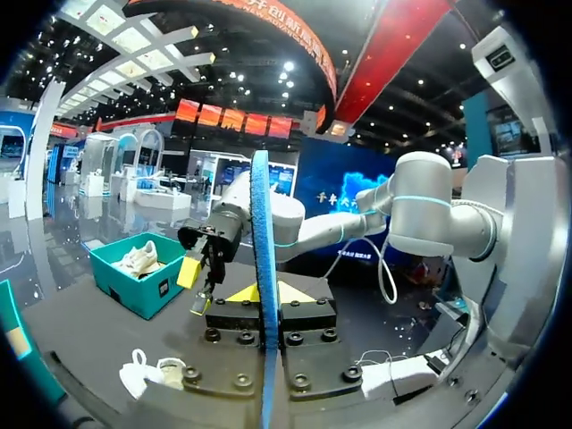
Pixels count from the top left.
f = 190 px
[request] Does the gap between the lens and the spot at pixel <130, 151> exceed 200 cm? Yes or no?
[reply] yes
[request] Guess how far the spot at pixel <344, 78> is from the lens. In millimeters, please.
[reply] around 4185 mm
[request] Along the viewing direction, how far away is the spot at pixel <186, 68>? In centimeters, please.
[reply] around 371.1 cm
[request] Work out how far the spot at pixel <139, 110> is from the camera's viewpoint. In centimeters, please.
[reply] around 554.1 cm
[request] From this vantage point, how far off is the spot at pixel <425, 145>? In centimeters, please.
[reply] around 525.9 cm
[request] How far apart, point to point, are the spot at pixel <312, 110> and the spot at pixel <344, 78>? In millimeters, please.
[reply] around 1970 mm
